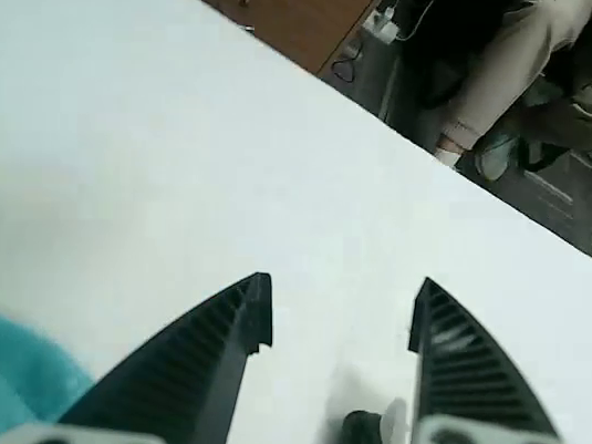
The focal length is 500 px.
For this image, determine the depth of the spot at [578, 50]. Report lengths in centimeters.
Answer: Approximately 132.0 centimeters.
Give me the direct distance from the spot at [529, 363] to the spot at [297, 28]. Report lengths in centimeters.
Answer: The distance is about 109.9 centimeters.
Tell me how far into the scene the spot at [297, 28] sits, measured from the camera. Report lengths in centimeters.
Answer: 127.0 centimeters, roughly.
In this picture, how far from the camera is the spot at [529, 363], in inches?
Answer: The camera is 14.3 inches from the spot at [529, 363].
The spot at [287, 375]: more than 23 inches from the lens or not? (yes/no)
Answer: no
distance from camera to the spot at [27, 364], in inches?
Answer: I'd say 8.9 inches.
